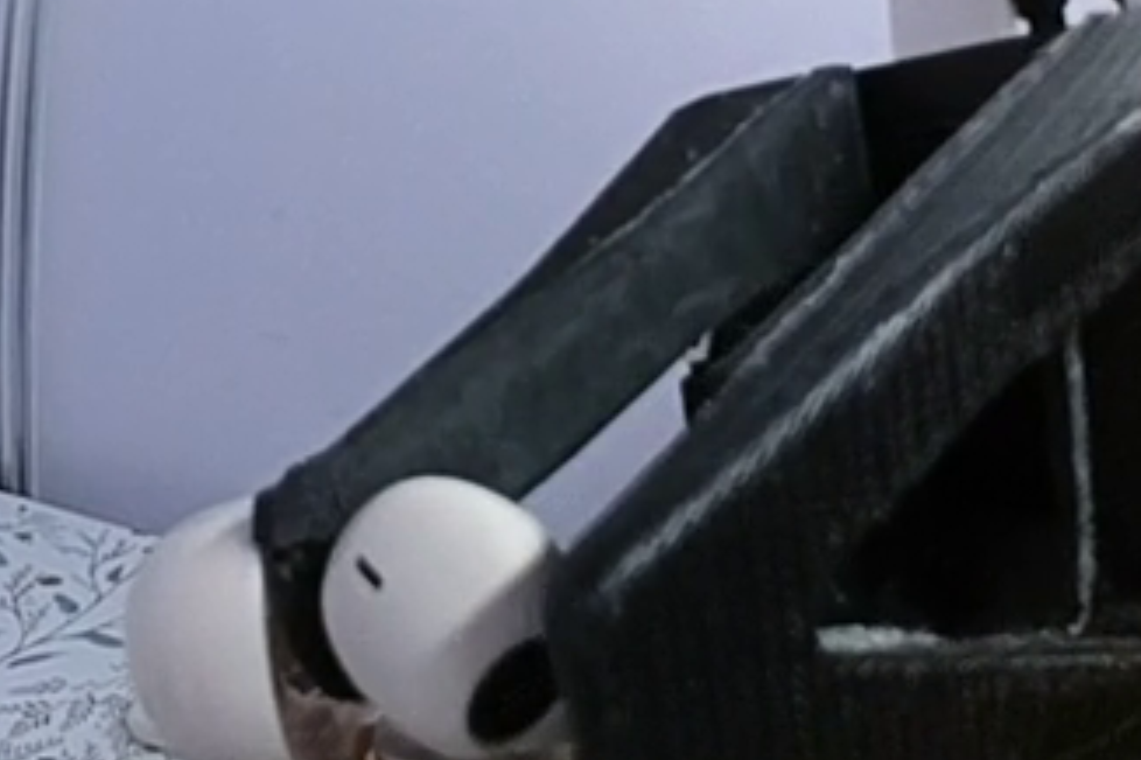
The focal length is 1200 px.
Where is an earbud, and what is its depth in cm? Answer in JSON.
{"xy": [432, 593], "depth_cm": 6.9}
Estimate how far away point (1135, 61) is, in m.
0.079
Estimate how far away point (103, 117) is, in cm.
86.3
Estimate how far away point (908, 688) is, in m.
0.062
